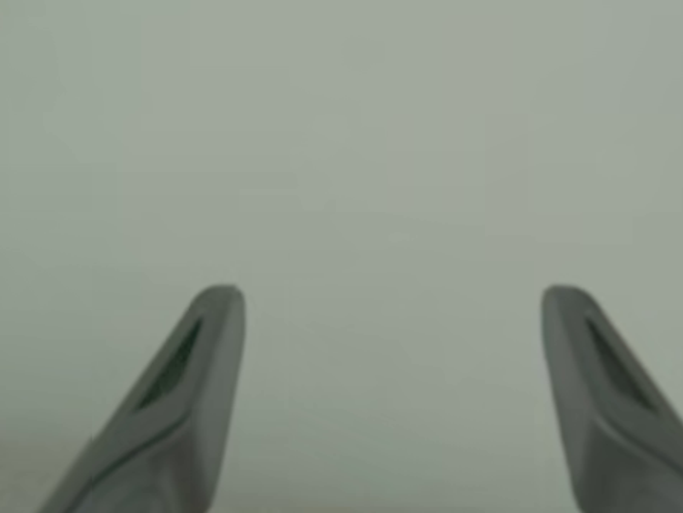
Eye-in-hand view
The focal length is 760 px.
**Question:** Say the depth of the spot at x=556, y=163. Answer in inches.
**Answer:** 21.0 in

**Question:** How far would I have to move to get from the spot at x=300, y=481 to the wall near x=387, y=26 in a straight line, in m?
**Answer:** 0.375 m

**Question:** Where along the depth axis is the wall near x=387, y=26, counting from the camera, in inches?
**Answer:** 21.1 in

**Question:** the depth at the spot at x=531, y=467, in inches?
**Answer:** 23.4 in

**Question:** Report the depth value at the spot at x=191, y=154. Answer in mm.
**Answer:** 586 mm

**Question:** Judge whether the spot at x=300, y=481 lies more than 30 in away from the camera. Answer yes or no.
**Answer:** no

